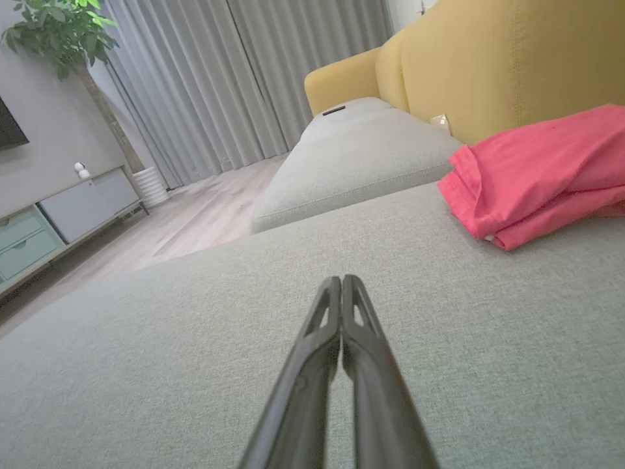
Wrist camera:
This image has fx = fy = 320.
### How far is the yellow backrest at <527, 59> from me, looking through this camera?
0.5 metres

### How far away does the low cabinet at <19, 235> sit from the point where this was shot?
2.0 metres

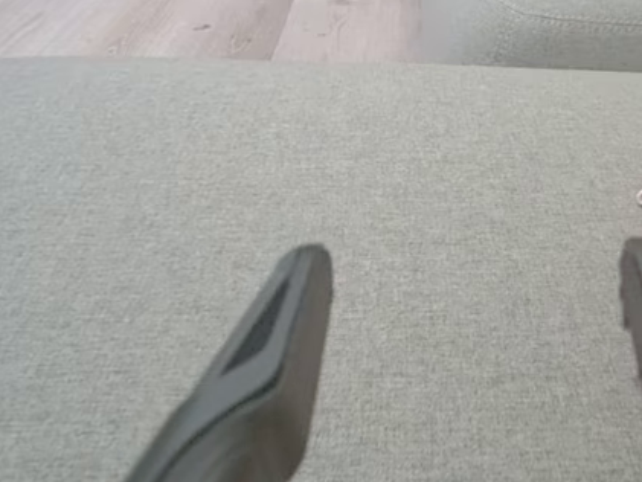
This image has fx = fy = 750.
### How far is the point at <349, 101> from me, looking through this camera?
0.4 metres

### How far away does the point at <40, 285> sit from the point where this was shot?
0.3 metres

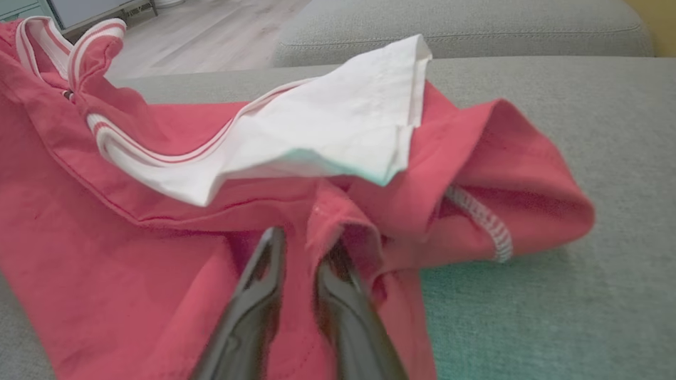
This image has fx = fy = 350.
### How far is the point at <563, 131> from me, looking through this camera?
0.2 metres

### How far away does the point at <159, 67> sit from the point where this was shot?
1.7 metres

